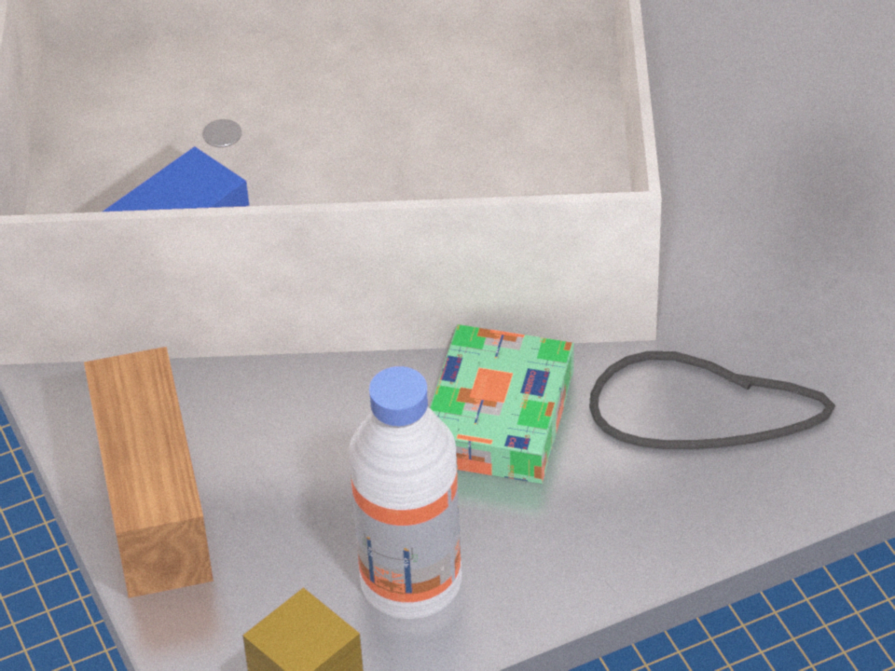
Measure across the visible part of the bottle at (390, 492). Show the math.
Real size ≈ 5.6 cm
Edges: (353, 495), (457, 489)
Apparent size = √((457 − 353)² + (495 − 489)²) = 104 px
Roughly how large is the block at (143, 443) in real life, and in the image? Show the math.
Real size ≈ 14.3 cm
Edges: (126, 354), (172, 589)
Apparent size = √((172 − 126)² + (589 − 354)²) = 239 px
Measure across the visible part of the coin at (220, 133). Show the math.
Real size ≈ 2.5 cm
Edges: (202, 133), (240, 133)
Apparent size = 240 − 202 = 38 px
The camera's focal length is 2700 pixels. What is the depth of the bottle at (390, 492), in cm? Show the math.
Depth = focal length × real size ÷ apparent size = 2700 × 5.6 ÷ 104 = 145.4 cm
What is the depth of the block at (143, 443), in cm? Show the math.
Depth = focal length × real size ÷ apparent size = 2700 × 14.3 ÷ 239 = 161.5 cm
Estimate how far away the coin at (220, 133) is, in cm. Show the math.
Depth = focal length × real size ÷ apparent size = 2700 × 2.5 ÷ 38 = 177.6 cm
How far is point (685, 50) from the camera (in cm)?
181.8
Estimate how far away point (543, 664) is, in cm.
149.6
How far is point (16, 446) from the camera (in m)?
2.83
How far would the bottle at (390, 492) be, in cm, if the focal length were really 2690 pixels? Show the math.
Depth = focal length × real size ÷ apparent size = 2690 × 5.6 ÷ 104 = 144.8 cm
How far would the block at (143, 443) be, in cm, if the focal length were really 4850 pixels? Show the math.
Depth = focal length × real size ÷ apparent size = 4850 × 14.3 ÷ 239 = 290.2 cm
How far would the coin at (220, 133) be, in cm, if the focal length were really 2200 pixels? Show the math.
Depth = focal length × real size ÷ apparent size = 2200 × 2.5 ÷ 38 = 144.7 cm
